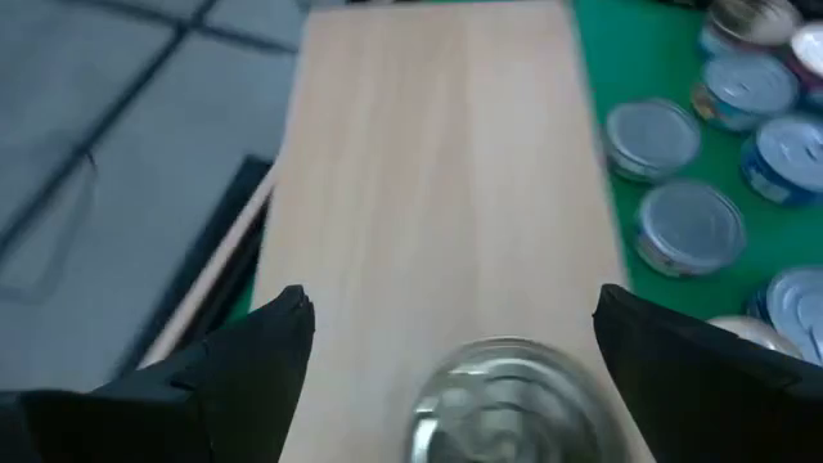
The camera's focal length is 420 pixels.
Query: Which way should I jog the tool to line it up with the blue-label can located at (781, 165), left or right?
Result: right
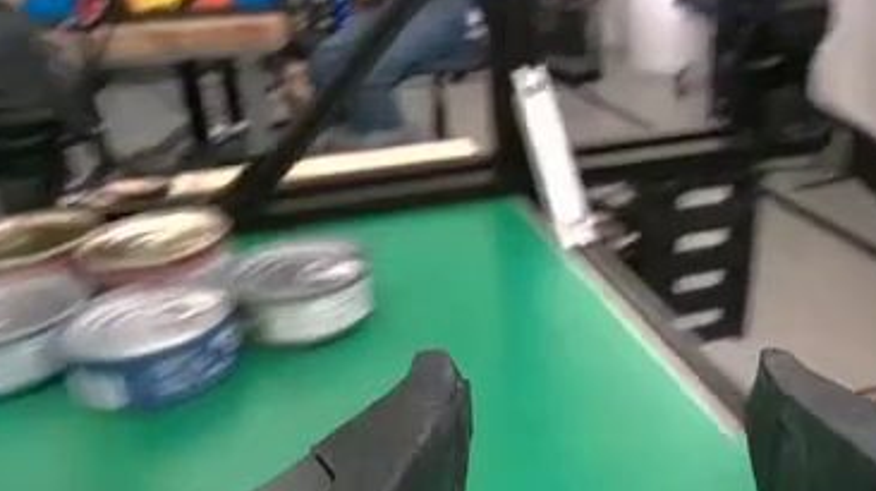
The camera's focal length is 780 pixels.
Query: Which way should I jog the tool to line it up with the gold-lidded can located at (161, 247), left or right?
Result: left
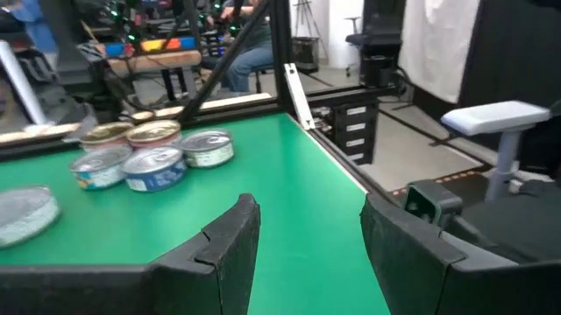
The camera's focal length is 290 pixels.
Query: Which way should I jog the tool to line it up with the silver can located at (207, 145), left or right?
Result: left
